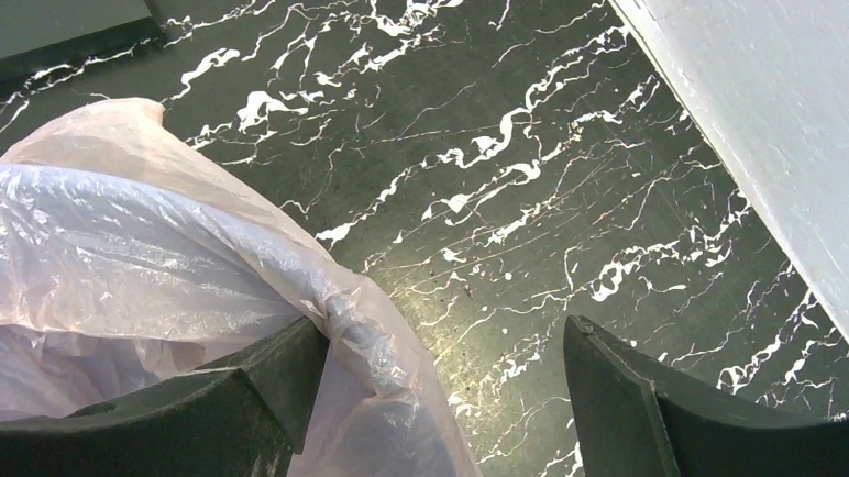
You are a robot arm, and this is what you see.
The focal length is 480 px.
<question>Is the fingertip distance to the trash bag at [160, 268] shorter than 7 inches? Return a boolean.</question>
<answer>True</answer>
